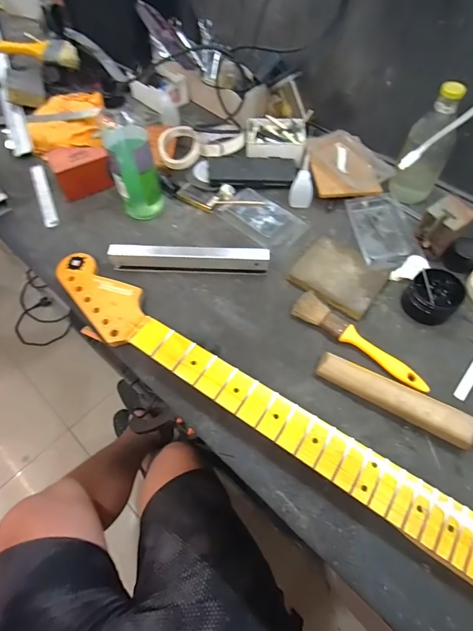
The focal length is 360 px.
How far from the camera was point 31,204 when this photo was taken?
62.2cm

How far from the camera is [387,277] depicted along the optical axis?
51.8 centimetres

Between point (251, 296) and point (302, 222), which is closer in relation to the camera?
point (251, 296)

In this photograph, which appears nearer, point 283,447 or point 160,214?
point 283,447

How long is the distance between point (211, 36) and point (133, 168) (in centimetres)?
43.8

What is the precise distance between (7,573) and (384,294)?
68.4 cm

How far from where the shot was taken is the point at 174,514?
0.537 metres

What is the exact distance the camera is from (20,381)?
4.014ft

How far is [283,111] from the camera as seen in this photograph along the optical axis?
2.335 feet

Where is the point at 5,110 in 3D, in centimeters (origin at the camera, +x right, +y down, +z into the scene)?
(-48.1, -42.6, 74.2)

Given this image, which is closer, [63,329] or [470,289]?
[470,289]

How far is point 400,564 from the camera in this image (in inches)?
13.92

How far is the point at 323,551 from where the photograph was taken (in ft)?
1.184

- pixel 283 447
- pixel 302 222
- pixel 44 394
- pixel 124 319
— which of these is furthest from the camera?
pixel 44 394

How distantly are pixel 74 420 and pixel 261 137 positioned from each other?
1040 mm

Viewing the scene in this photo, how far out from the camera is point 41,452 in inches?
44.52

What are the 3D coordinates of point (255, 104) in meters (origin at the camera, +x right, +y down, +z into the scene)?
(0.038, -0.414, 0.702)

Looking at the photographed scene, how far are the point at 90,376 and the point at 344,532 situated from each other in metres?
1.067

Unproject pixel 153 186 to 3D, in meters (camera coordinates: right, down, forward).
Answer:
(-0.130, -0.203, 0.560)

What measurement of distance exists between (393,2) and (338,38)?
90 millimetres

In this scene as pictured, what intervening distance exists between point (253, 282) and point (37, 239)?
14.01 inches

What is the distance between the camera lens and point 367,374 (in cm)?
42.1

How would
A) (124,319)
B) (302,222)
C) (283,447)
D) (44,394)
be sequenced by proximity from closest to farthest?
(283,447), (124,319), (302,222), (44,394)
